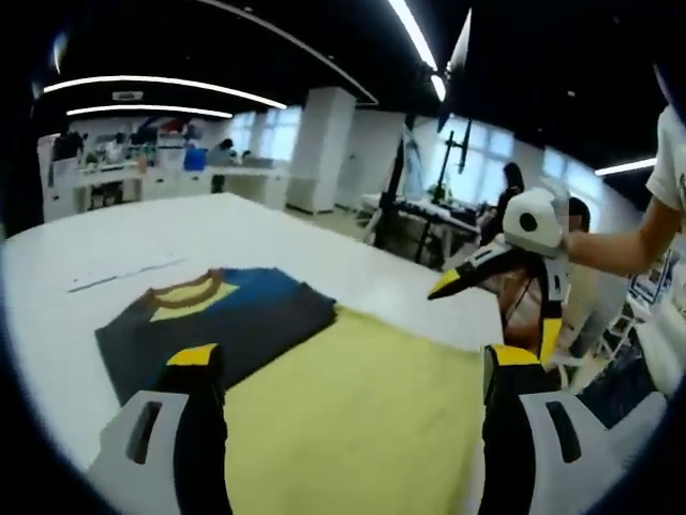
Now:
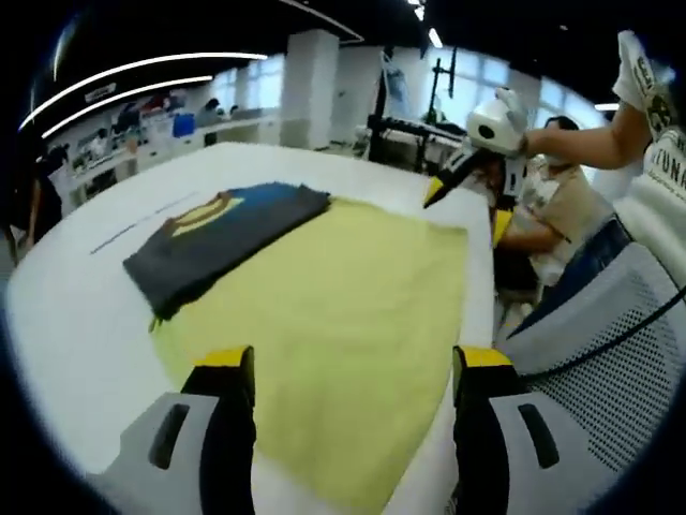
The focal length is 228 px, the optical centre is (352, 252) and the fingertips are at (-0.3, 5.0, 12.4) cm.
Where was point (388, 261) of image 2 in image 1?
[398, 404]
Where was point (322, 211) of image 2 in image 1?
[325, 326]
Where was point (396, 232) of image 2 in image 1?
[407, 361]
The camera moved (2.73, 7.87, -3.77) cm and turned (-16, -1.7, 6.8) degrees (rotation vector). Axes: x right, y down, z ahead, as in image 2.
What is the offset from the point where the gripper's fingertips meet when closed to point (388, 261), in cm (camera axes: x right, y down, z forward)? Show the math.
Same point in image 1: (398, 404)
Lens distortion: too large to triangulate
Depth: about 26.4 cm
Right of the camera = (x - centre x) * depth / focal length = (388 - 352) * 26.4 / 228 = 4.2 cm
Down from the camera = (y - centre y) * depth / focal length = (261 - 252) * 26.4 / 228 = 1.0 cm
Offset = (right, down, depth) - fingertips = (4.2, 1.0, 26.4) - (-0.3, 5.0, 12.4) = (4.5, -4.0, 14.0) cm
Between the fingers? no
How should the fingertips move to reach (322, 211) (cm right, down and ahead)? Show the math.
Same point in image 1: (325, 326)
Lens distortion: small
Without the rotation = (325, 326) rotated by (16, 1.7, -6.8) degrees = (338, 262)
Shift in y = 262 - 211 = 51 px
Pixels from centre = 262 - 252 = 10 px
Depth = (focal length * move down - pixels from centre * move ahead) / shift = (228 * 7.87 - 10 * (-3.77)) / 51 = (1794.36 - (-37.7)) / 51 = 1832.06 / 51 = 35.9 cm
Right of the camera: about -4.9 cm
Down from the camera: about -6.4 cm
Offset = (right, down, depth) - fingertips = (-4.9, -6.4, 35.9) - (-0.3, 5.0, 12.4) = (-4.6, -11.4, 23.5) cm
Between the fingers? no
